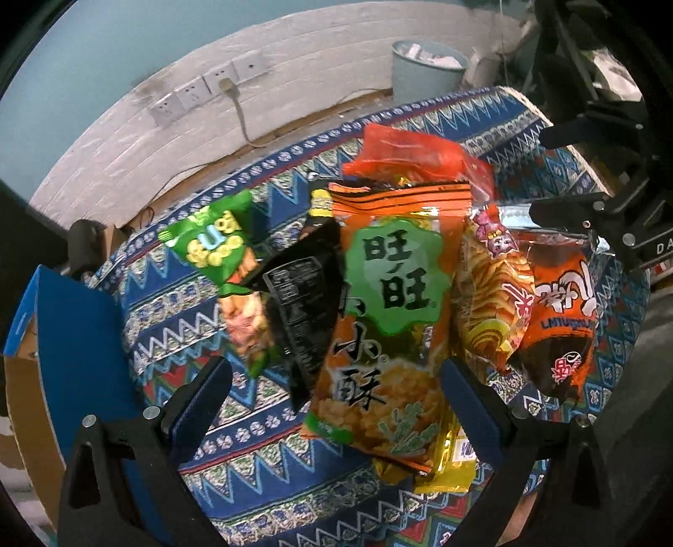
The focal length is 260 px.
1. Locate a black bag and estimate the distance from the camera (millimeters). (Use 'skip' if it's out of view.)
<303, 295>, 140 mm
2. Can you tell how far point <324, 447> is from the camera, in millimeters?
166 mm.
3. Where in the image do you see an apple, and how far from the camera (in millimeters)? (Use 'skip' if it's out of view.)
skip
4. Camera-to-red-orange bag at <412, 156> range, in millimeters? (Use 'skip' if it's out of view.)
186 mm.
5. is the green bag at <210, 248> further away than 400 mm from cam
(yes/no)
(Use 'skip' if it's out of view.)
No.
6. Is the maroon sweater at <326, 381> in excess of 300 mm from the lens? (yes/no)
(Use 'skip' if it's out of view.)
skip
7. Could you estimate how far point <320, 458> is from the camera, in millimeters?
162 mm.
